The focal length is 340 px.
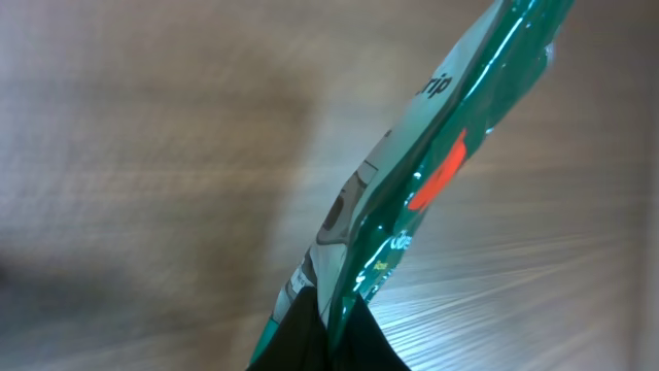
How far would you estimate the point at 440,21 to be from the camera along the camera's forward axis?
0.912ft

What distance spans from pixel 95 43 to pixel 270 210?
0.129 metres

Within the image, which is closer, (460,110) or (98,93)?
(460,110)

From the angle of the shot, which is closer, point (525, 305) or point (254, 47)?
point (254, 47)

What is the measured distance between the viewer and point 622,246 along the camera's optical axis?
492mm

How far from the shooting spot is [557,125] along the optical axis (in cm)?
37.9

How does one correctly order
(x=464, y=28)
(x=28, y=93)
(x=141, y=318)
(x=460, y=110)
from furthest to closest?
(x=464, y=28) > (x=141, y=318) > (x=28, y=93) > (x=460, y=110)

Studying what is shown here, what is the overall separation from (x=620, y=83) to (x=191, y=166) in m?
0.549

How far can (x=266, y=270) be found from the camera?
0.220m

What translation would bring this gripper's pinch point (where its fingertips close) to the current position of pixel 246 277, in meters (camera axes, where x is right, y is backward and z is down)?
(-0.053, -0.119, 0.025)

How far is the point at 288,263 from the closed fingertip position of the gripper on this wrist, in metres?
0.137

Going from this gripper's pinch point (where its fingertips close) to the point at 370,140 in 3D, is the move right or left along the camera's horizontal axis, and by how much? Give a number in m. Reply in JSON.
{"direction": "right", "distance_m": 0.031}

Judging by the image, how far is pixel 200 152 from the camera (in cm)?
19.5

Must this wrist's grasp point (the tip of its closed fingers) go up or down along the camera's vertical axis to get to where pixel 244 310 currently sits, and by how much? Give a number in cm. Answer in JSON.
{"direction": "down", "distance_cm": 4.7}

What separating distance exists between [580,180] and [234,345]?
439 millimetres

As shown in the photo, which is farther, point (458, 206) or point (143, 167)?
point (458, 206)

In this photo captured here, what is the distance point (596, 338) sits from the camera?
47.8 cm

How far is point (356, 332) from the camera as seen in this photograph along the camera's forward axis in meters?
0.068

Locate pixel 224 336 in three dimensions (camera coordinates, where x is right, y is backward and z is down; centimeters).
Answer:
(-6.7, -21.0, 9.5)

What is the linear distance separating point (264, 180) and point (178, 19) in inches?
4.07

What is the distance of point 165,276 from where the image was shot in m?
0.191

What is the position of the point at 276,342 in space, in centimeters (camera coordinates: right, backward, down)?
(-1.0, -6.3, 3.0)

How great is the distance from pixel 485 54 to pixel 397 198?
0.044 meters

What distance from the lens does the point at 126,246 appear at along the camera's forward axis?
7.09 inches

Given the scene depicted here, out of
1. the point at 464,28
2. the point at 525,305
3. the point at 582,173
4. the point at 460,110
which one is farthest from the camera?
the point at 582,173

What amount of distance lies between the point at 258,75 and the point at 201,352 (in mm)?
175

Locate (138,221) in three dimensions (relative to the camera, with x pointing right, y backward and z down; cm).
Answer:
(-10.5, -18.2, 1.9)
